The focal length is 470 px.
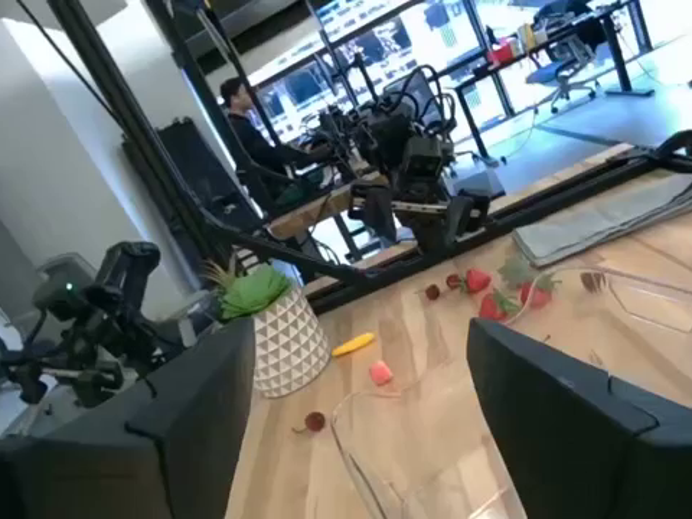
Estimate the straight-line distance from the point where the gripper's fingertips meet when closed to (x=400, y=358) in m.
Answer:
0.508

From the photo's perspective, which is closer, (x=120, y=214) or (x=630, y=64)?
(x=120, y=214)

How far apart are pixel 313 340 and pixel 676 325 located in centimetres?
41.5

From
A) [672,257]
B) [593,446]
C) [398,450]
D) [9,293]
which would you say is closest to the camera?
[593,446]

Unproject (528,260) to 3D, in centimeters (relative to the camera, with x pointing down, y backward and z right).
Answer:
(0.1, -66.8, 25.4)

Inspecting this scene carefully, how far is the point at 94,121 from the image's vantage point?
149.22 inches

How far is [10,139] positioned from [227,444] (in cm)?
441.8

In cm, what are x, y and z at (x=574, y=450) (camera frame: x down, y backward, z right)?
(2.9, -7.2, 3.5)

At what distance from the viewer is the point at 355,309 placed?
2.643ft

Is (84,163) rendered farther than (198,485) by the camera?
Yes

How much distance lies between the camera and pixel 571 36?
3.866m

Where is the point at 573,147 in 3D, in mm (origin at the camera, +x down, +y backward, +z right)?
(-789, -3363, 1598)

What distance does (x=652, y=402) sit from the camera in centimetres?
6.9

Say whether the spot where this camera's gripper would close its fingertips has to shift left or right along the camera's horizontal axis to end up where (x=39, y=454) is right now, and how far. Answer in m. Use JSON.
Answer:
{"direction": "left", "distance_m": 0.030}

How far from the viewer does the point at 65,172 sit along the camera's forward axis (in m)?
3.617

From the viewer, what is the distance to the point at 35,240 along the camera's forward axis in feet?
12.336

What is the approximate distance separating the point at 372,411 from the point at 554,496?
47.3cm

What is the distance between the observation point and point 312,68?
11.674ft

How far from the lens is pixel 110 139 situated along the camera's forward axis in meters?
3.878

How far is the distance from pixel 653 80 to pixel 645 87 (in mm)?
75

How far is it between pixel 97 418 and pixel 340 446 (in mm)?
475

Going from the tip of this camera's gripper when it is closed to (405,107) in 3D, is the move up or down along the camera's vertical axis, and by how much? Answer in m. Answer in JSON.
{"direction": "up", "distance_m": 0.224}

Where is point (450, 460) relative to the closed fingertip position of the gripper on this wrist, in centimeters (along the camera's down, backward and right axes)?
(16.1, -31.2, 8.6)

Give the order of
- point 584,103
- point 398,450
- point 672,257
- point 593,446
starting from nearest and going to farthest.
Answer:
1. point 593,446
2. point 398,450
3. point 672,257
4. point 584,103

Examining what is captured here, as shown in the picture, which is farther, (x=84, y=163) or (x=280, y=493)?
(x=84, y=163)

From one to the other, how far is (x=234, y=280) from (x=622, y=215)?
0.539 m

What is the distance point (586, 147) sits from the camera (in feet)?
10.654
